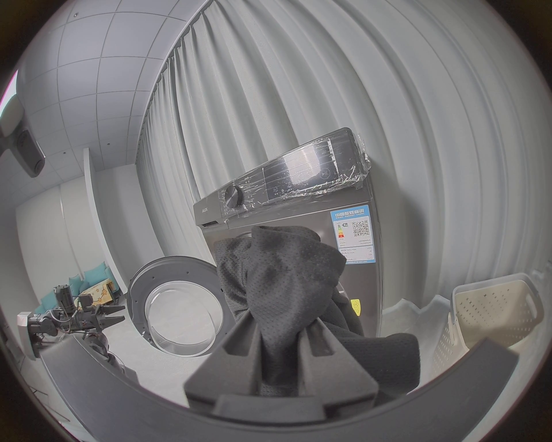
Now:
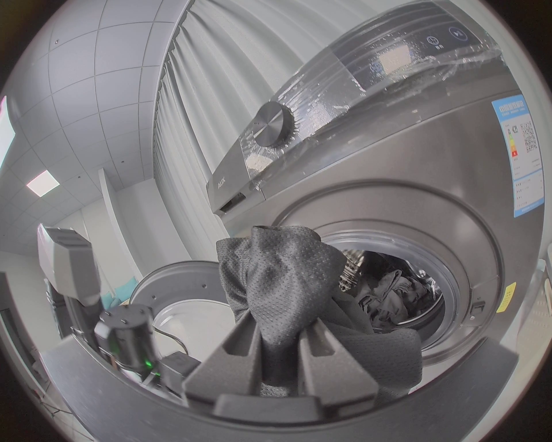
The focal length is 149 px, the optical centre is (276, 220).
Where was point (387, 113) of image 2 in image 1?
[277, 210]
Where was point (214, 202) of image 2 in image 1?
[199, 219]
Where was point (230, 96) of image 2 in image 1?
[221, 118]
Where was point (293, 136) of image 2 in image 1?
[243, 206]
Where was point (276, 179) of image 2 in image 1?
[234, 221]
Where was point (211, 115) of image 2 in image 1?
[202, 129]
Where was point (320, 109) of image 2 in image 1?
[253, 200]
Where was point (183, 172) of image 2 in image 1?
[167, 169]
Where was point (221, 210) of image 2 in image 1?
[202, 225]
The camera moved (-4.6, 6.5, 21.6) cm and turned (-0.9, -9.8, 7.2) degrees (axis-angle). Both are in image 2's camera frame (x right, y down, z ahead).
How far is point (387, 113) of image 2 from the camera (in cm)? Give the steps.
In image 1: (277, 210)
Lens distortion: too large to triangulate
Estimated depth ~ 9.5 cm
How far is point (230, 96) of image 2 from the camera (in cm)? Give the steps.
In image 1: (221, 118)
Lens distortion: too large to triangulate
Estimated depth ~ 73.6 cm
